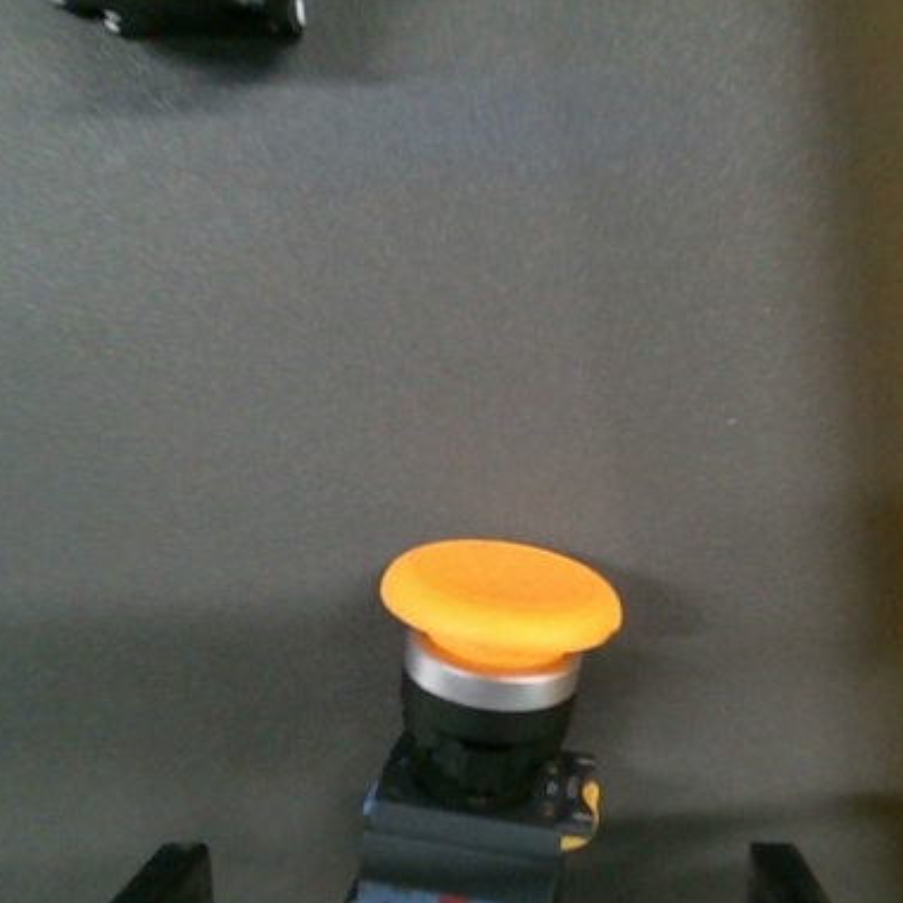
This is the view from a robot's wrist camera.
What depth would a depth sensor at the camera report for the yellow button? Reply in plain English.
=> The yellow button appears at a camera distance of 15.5 centimetres.
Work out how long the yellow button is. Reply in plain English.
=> Judging from the image, the yellow button is about 4.0 centimetres long.
